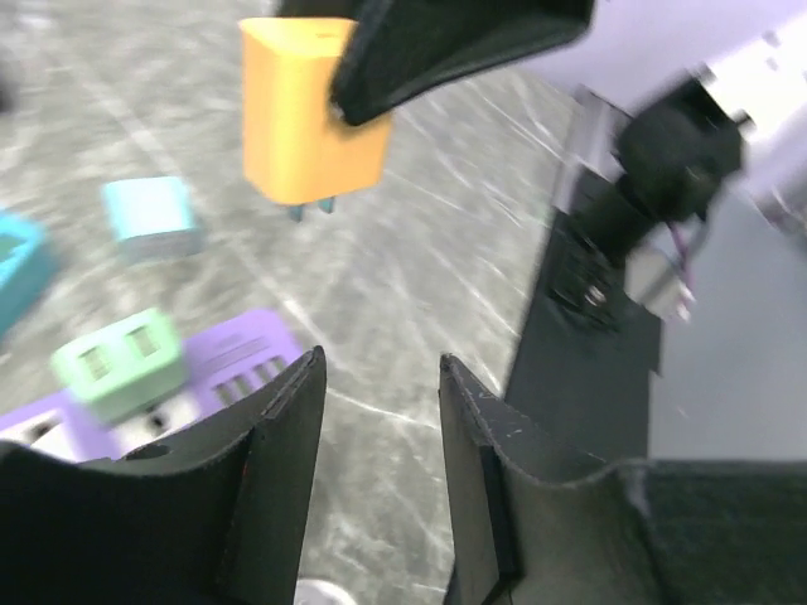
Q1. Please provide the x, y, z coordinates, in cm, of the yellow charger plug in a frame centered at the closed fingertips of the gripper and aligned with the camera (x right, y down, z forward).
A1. [-2.0, -5.7, -2.1]

